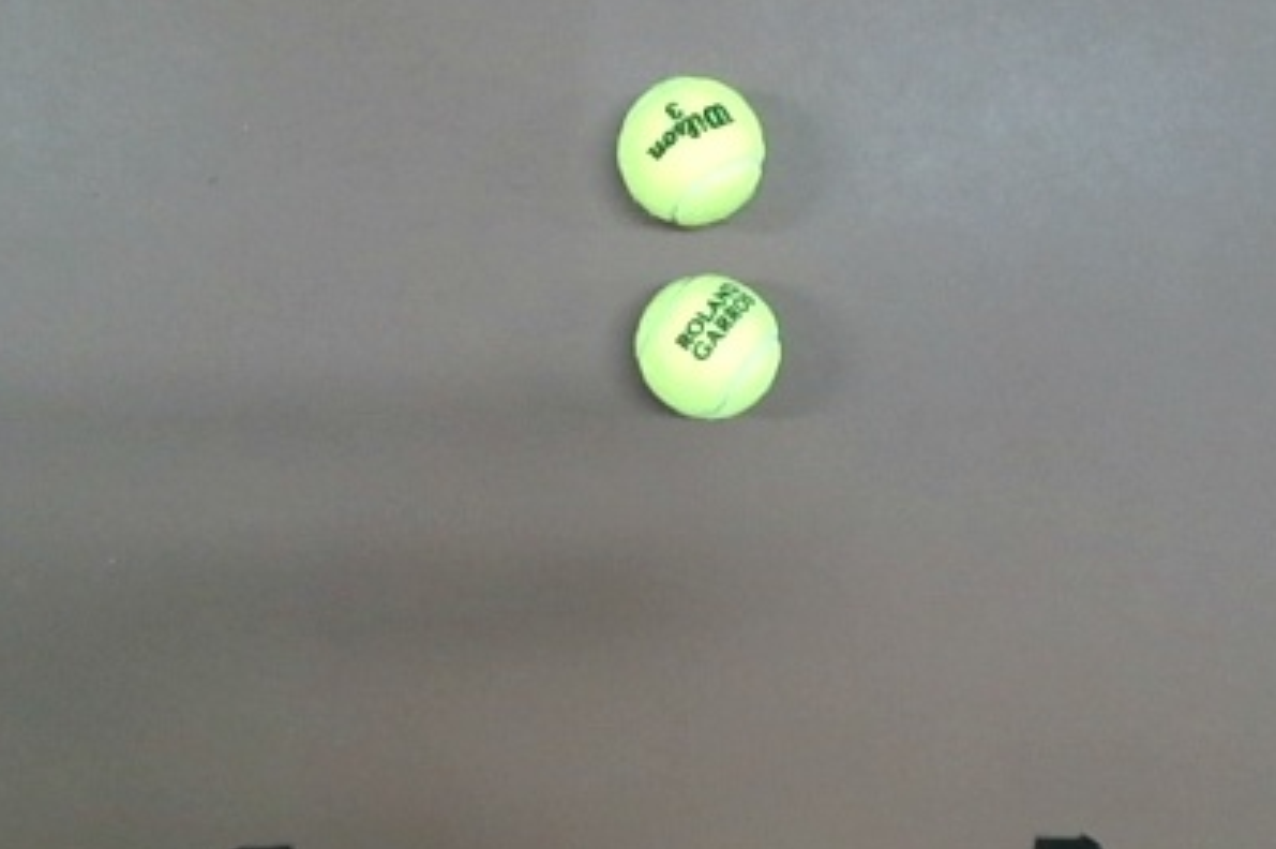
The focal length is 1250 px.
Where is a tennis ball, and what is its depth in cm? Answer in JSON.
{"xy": [711, 332], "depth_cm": 57.1}
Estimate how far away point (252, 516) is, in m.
0.649
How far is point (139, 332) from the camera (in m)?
0.636
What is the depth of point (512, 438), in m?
0.640
